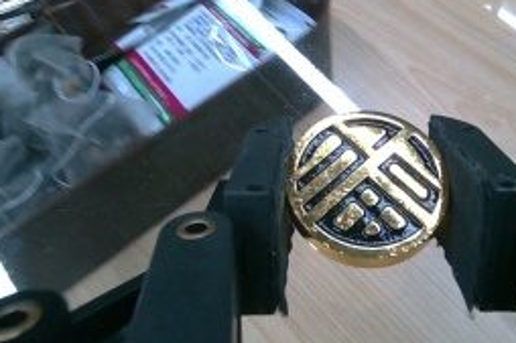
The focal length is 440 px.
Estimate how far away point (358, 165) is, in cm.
9.0
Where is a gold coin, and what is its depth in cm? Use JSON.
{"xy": [366, 183], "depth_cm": 8.8}
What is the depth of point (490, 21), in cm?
30.8
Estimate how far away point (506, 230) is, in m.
0.072
